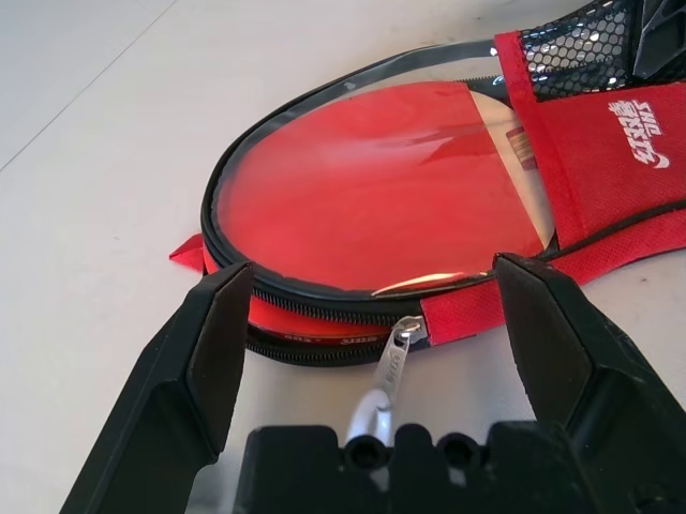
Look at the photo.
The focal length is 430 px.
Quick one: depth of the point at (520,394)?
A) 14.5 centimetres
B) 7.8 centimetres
A) 14.5 centimetres
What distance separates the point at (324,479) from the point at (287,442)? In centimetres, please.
0.8 centimetres
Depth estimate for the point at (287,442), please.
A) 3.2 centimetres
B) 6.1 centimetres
B) 6.1 centimetres
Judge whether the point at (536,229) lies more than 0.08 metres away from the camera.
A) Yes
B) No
A) Yes
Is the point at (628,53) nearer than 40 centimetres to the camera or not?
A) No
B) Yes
B) Yes
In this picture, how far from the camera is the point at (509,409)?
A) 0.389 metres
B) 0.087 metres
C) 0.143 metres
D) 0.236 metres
C) 0.143 metres
